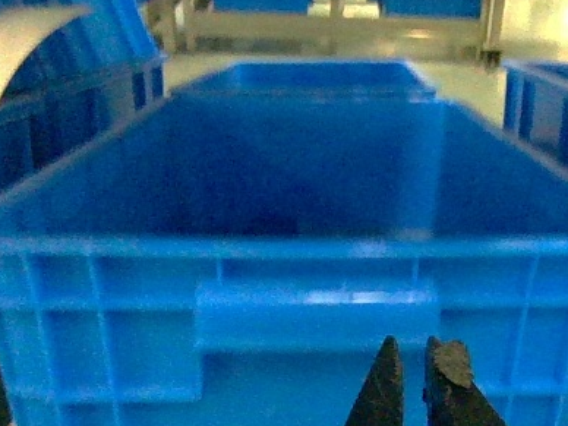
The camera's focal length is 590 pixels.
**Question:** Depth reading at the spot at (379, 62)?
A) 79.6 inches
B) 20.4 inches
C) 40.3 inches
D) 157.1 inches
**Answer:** C

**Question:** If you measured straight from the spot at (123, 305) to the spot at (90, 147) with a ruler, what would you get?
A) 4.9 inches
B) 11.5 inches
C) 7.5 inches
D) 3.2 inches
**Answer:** C

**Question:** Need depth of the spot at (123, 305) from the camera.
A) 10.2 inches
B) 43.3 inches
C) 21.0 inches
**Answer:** A

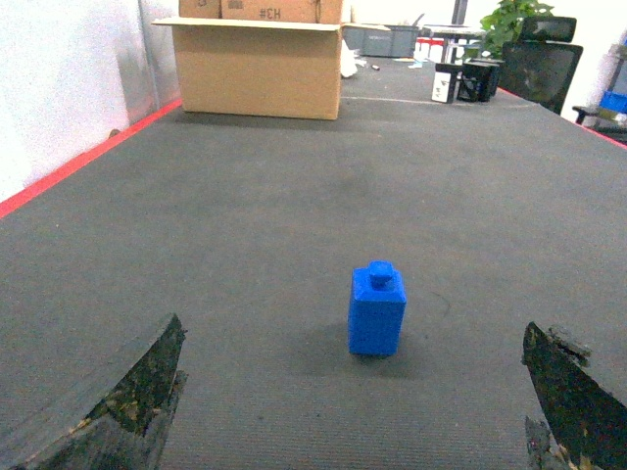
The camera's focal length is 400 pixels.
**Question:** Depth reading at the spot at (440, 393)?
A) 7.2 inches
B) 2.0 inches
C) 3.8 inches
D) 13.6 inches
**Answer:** D

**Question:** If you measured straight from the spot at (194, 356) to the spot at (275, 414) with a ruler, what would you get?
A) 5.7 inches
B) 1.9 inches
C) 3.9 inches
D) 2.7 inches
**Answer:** C

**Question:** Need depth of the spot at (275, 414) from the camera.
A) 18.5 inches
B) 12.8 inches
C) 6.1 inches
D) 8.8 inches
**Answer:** B

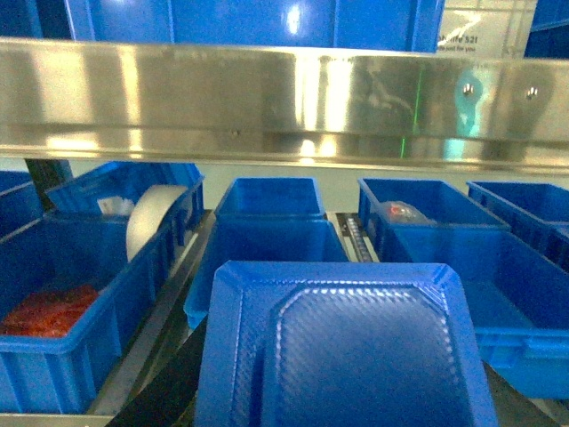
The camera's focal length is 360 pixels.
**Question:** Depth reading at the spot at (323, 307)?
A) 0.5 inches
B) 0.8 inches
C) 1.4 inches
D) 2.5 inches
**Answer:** D

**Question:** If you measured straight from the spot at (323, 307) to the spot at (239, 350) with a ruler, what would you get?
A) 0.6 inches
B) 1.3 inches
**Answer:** A

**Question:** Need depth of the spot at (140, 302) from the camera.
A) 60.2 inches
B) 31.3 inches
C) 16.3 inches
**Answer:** B

